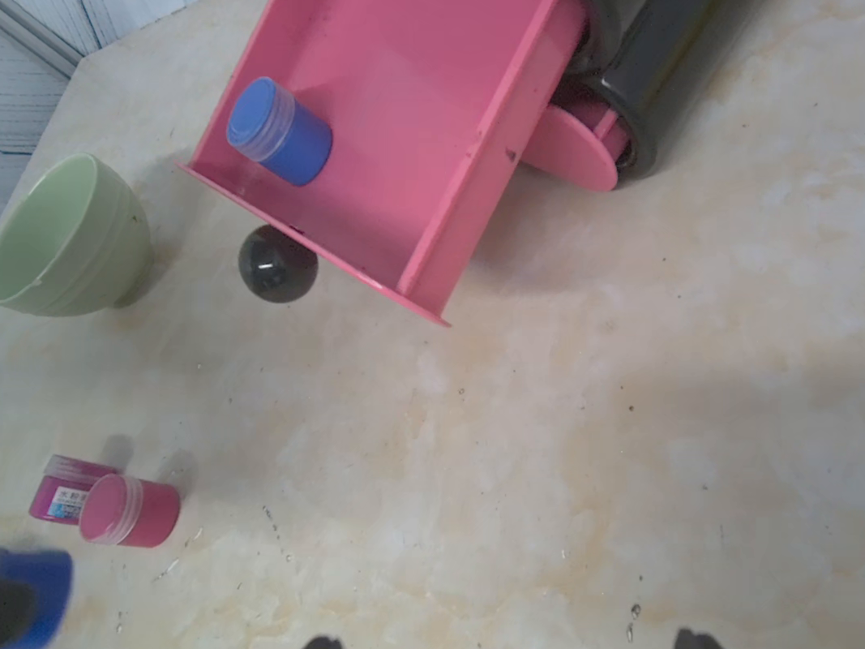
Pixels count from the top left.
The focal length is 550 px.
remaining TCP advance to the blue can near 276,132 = 178 mm
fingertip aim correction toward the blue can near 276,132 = 102 mm to the left, 55 mm up
